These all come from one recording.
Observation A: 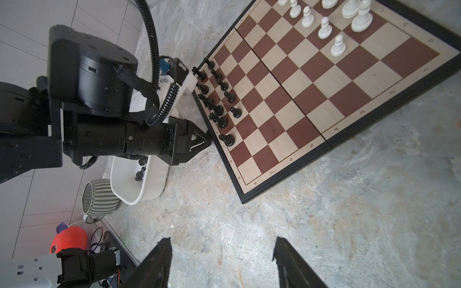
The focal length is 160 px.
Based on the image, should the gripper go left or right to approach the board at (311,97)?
Right.
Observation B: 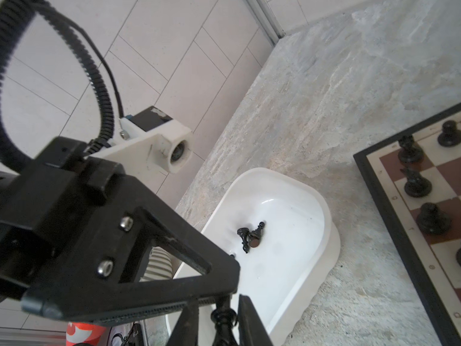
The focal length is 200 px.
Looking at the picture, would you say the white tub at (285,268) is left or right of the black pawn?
Left.
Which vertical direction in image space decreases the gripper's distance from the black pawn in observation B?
Up.
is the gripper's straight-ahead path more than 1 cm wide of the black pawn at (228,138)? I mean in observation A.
Yep.
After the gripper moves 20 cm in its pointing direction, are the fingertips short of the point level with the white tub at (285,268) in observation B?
Nope.
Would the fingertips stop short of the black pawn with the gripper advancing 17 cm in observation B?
Nope.
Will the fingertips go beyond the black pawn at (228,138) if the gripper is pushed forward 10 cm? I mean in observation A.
Nope.
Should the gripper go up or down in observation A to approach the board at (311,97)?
Up.
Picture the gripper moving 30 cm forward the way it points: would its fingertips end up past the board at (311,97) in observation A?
Yep.
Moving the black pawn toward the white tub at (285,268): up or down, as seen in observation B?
Down.
